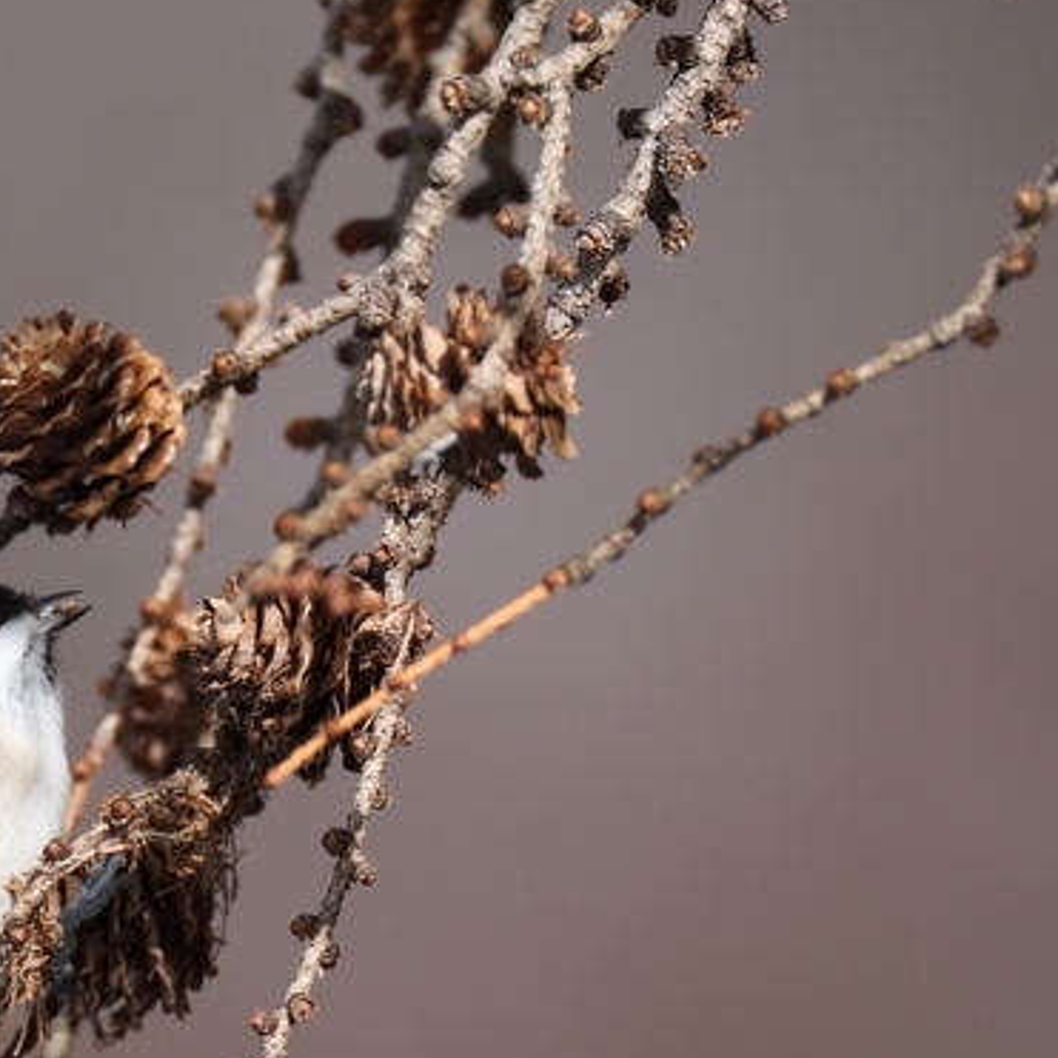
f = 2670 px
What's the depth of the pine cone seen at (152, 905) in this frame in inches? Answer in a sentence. The distance between the camera and the pine cone seen at (152, 905) comes out to 16.6 inches.
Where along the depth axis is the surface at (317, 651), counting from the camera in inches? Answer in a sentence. The distance from the camera to the surface at (317, 651) is 14.7 inches.
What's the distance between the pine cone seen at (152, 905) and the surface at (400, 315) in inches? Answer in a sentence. The distance from the pine cone seen at (152, 905) to the surface at (400, 315) is 4.0 inches.
